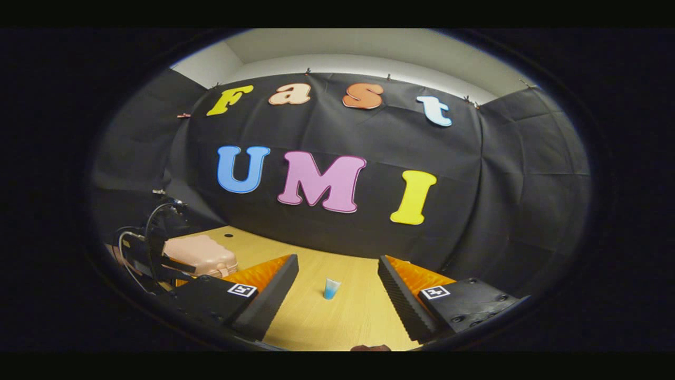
distance camera the spot at 411,273
Use a full sentence.
=> In this image, the depth of the spot at 411,273 is roughly 10.0 centimeters.
From where this photo was taken, how far away is the spot at 273,184? Use a full sentence.
=> Along the camera's viewing axis, the spot at 273,184 is 71.0 centimeters out.
What is the depth value of the spot at 296,210? Use a full sentence.
=> In this image, the depth of the spot at 296,210 is roughly 72.8 centimeters.
Length of the straight line joining the spot at 411,273 and the spot at 230,285? Use a full sentence.
=> The actual distance between the spot at 411,273 and the spot at 230,285 is close to 12.8 centimeters.
What's the depth of the spot at 219,201 in this frame? Use a full sentence.
=> The distance from the camera to the spot at 219,201 comes out to 76.2 centimeters.
